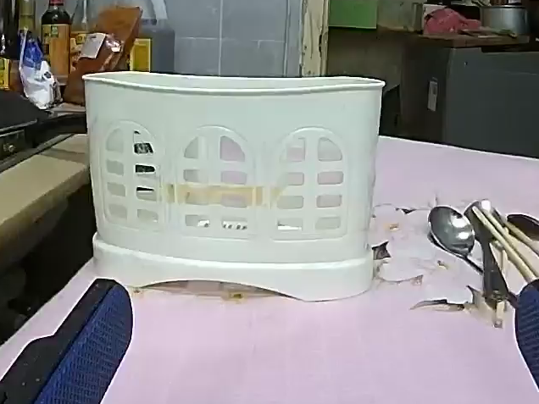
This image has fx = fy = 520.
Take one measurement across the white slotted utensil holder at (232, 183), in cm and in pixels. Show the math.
Actual size ≈ 17.6 cm
Edges: (92, 183), (373, 190)
Size in the image = √((373 - 92)² + (190 - 183)²) = 281 px
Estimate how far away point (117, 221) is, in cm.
30.8
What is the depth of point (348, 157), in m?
0.30
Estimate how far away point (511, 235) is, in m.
0.41
